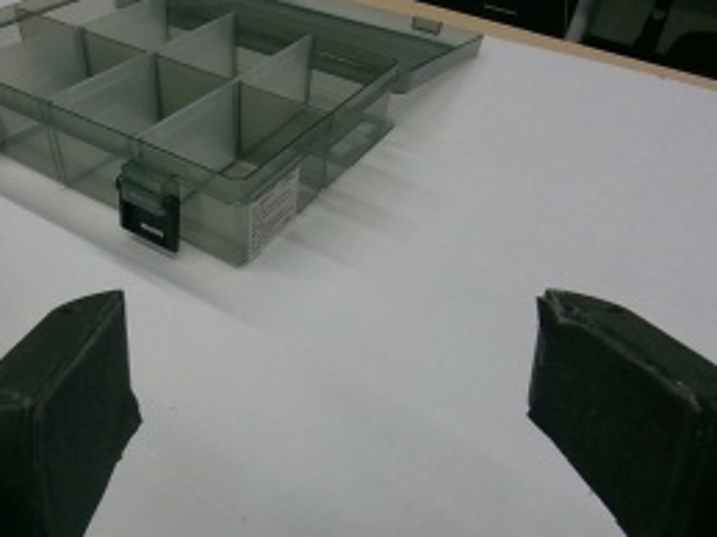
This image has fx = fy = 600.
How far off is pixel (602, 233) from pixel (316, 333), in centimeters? 14.1 centimeters
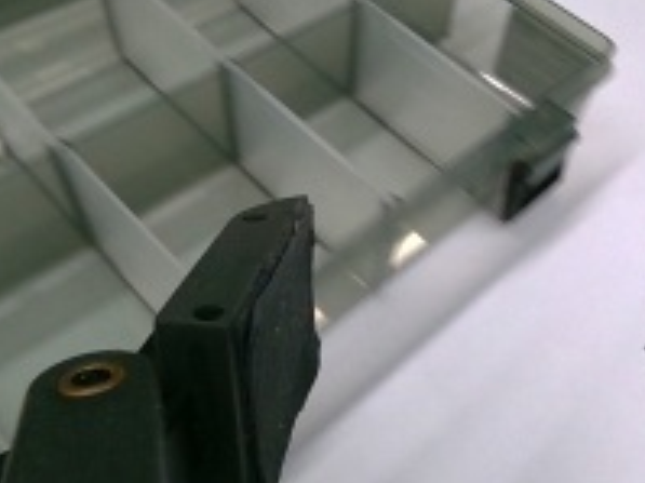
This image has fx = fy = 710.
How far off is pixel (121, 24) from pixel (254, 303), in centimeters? 18.5 centimeters
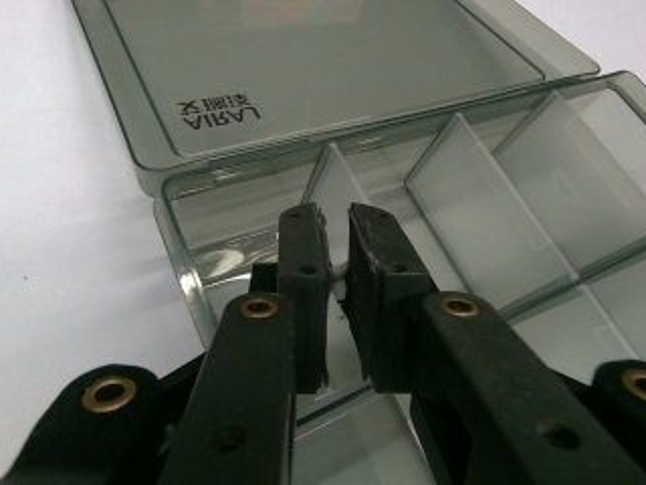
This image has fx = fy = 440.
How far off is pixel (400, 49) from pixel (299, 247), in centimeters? 16.3 centimeters
